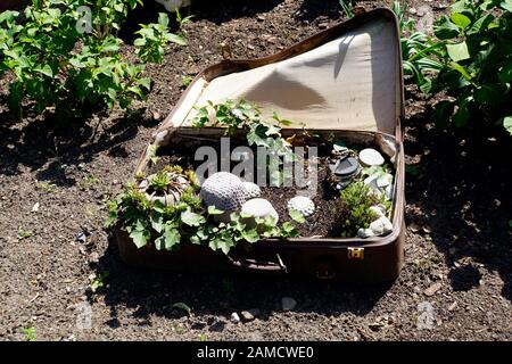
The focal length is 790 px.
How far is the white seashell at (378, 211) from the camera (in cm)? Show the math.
Opposite edges: (373, 205), (384, 215)
Actual size ≈ 7.3 cm
Apparent size = √((384 − 373)² + (215 − 205)²) = 15 px
Depth = focal length × actual size ÷ apparent size = 790 × 7.3 ÷ 15 = 384.5 cm
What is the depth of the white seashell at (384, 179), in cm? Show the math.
Opposite edges: (376, 180), (392, 180)
Actual size ≈ 8.1 cm
Apparent size = 392 − 376 = 16 px
Depth = focal length × actual size ÷ apparent size = 790 × 8.1 ÷ 16 = 399.9 cm
